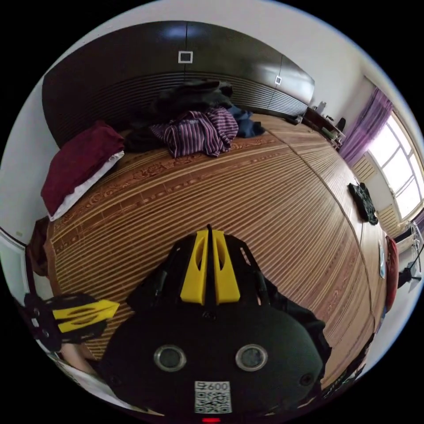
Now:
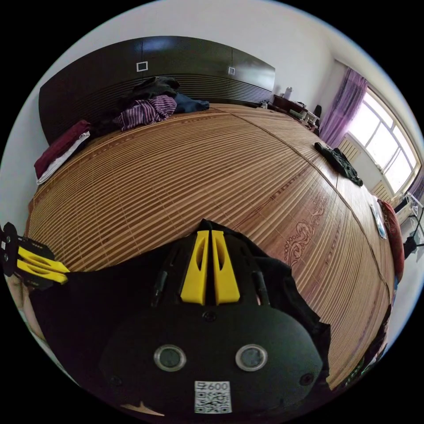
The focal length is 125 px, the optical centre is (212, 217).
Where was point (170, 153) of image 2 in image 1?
[259, 225]
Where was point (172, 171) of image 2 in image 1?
[268, 255]
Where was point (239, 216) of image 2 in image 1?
[308, 294]
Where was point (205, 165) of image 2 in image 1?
[290, 245]
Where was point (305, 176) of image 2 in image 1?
[345, 241]
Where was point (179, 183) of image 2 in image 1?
[275, 271]
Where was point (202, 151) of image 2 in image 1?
[285, 223]
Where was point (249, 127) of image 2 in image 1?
[308, 174]
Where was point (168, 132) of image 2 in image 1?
[244, 180]
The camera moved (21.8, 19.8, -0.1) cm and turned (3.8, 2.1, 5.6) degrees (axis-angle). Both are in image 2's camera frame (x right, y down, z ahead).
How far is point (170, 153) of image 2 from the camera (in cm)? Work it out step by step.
In image 1: (259, 225)
Lens distortion: too large to triangulate
Depth ≈ 29.5 cm
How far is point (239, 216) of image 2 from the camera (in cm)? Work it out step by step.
In image 1: (308, 294)
Lens distortion: too large to triangulate
Depth ≈ 23.1 cm
